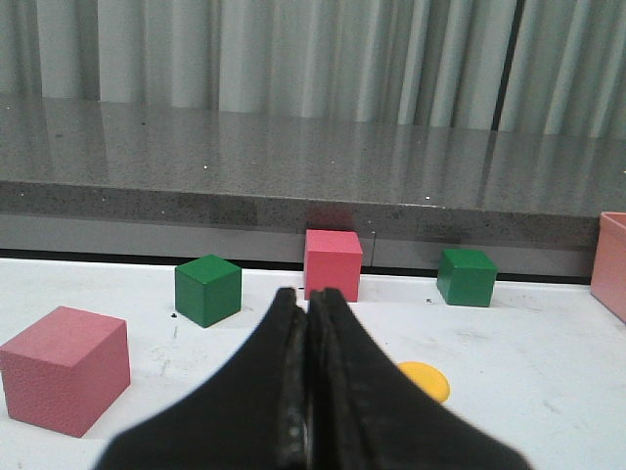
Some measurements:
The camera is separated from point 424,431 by 63 millimetres.
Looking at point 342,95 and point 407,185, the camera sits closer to point 407,185.
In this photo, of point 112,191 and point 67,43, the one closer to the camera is point 112,191.
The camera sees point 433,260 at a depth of 602 millimetres.
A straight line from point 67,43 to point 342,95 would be 639 millimetres long.
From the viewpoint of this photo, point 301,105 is 1155 millimetres away.
